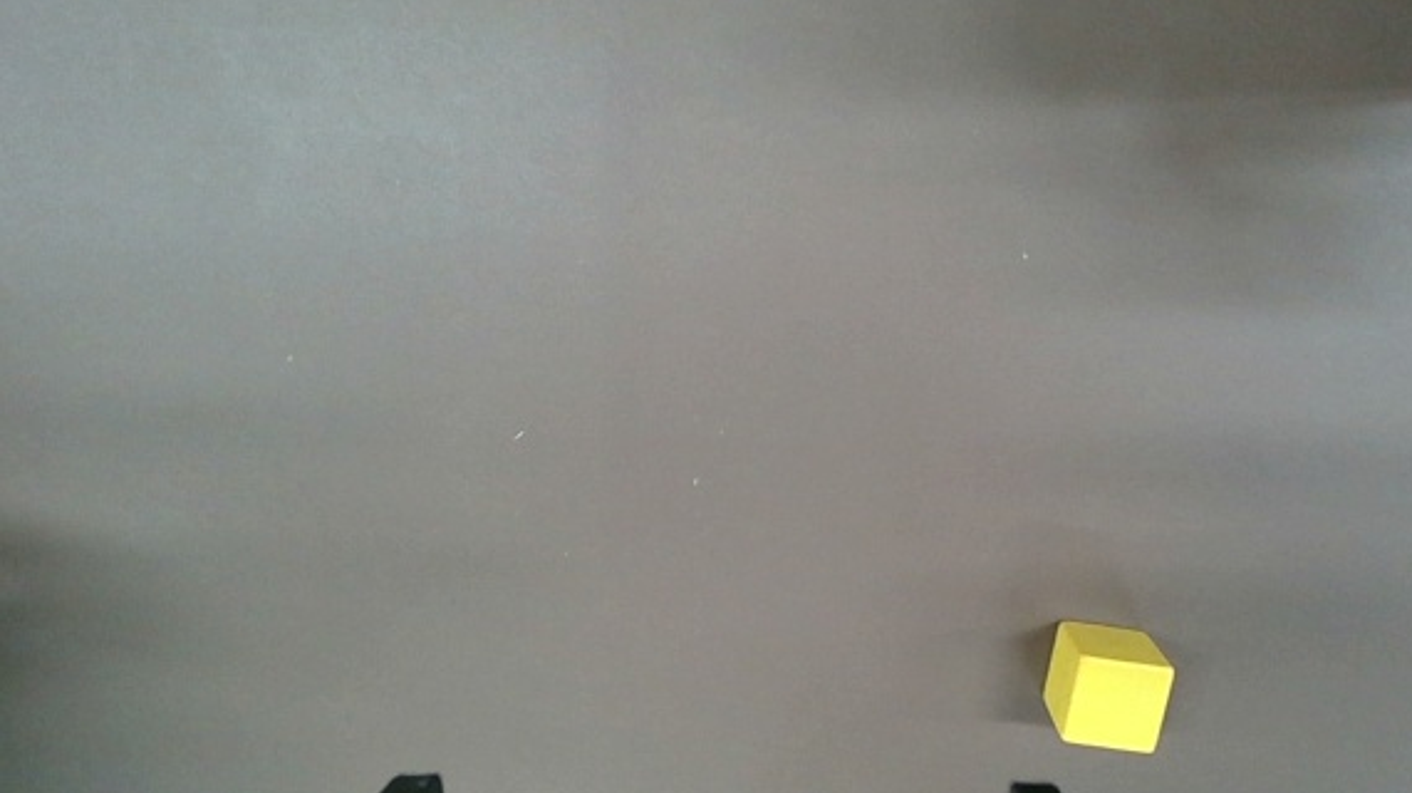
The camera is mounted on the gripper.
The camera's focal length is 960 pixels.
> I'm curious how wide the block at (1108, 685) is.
64 mm.
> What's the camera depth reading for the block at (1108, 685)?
491 mm.
